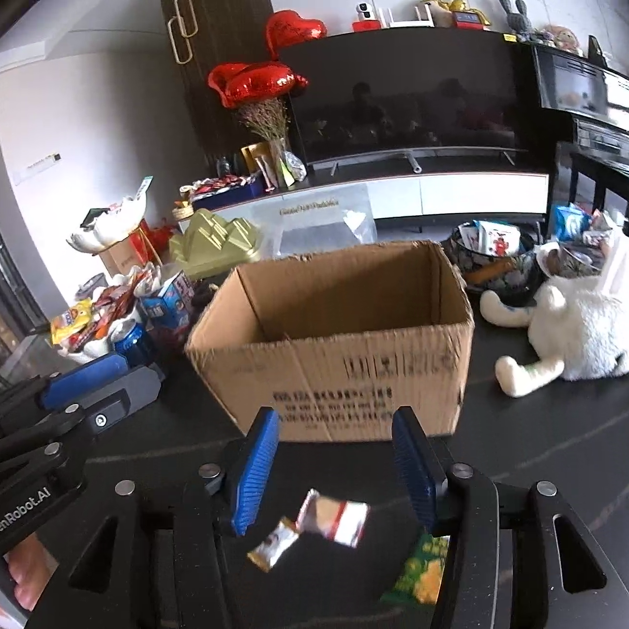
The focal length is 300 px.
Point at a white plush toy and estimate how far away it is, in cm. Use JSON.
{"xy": [585, 333], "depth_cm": 24.4}
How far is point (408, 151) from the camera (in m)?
1.325
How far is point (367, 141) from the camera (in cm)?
132.1
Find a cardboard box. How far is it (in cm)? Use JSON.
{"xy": [335, 339], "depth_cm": 20.3}
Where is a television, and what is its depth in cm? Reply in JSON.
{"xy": [410, 86], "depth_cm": 106.5}
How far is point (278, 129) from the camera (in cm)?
126.1
